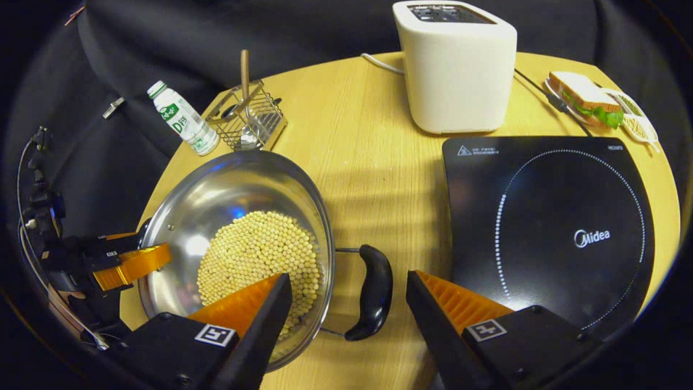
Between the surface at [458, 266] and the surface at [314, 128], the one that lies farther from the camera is the surface at [314, 128].
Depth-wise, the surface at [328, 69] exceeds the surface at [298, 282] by 27.4 cm.
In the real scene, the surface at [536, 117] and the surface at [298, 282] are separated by 41.2 cm, point to point.
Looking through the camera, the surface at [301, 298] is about 21.4 cm away.
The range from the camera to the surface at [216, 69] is 52.7 cm.
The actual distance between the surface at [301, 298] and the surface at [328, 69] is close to 54.5 cm.
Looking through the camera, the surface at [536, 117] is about 25.1 cm away.
